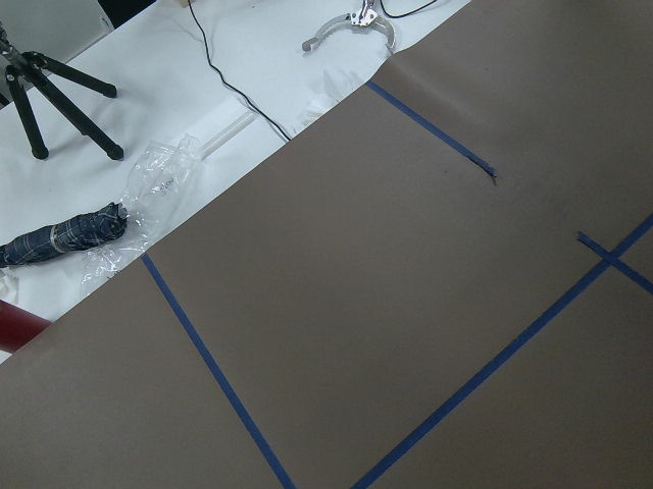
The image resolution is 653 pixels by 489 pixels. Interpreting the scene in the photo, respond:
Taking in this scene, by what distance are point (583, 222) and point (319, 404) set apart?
1.154 ft

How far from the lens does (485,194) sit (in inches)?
22.42

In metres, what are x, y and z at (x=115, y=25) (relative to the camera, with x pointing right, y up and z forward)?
(-0.539, 0.565, 1.208)

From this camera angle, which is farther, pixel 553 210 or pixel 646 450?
pixel 553 210

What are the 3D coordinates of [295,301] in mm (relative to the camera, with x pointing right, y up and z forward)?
(-37, -65, 563)

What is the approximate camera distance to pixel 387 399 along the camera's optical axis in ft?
1.604

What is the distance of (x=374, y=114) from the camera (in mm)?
664

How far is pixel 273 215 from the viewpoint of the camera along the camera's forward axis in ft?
2.051

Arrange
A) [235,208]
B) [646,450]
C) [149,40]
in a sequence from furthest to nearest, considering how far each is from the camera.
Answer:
[149,40], [235,208], [646,450]

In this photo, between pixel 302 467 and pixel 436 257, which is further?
pixel 436 257

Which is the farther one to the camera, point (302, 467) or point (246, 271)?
point (246, 271)

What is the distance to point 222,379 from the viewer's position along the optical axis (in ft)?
1.774

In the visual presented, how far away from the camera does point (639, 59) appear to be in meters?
0.605

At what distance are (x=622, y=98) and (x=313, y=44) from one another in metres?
0.558

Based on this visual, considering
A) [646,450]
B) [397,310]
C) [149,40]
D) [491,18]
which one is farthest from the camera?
[149,40]

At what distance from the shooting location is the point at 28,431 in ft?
1.860

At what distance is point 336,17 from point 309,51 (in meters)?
0.092

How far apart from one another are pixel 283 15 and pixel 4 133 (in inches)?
25.63

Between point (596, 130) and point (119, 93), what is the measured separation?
88.6 centimetres

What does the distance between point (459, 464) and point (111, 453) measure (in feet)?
1.239

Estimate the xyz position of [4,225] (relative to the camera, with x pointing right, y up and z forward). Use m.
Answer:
(-0.608, 0.040, 0.891)

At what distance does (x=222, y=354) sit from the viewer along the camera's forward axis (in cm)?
55.4

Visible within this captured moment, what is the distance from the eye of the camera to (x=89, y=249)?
0.801 m
